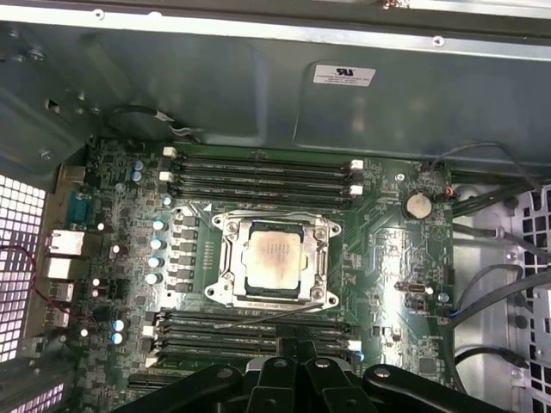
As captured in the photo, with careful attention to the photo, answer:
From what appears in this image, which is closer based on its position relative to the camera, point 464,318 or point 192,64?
point 192,64

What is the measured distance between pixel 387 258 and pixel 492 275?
0.097 m

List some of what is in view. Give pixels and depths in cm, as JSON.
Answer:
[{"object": "green motherboard", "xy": [388, 249], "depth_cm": 27.7}, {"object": "round coin battery", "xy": [417, 205], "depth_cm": 27.8}, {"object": "cpu", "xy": [275, 259], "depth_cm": 26.5}]

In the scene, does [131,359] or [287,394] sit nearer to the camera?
[287,394]

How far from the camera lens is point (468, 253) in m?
0.292

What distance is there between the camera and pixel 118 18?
0.456 feet

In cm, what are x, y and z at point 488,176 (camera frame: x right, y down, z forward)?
(19.2, -3.1, 30.4)

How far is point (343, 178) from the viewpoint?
280 millimetres

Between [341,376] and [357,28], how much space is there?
0.434 ft

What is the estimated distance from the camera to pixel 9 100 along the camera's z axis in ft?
0.560

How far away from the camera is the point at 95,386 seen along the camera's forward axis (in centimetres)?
25.5

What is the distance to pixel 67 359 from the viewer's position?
0.836 ft

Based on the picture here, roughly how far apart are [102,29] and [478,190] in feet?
1.010

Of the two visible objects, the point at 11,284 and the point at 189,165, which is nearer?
the point at 11,284

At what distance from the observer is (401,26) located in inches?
5.52

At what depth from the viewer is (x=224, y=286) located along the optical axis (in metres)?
0.264

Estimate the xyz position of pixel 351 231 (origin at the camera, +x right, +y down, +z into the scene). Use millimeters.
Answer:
(62, 17, 279)

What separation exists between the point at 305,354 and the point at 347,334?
0.145m
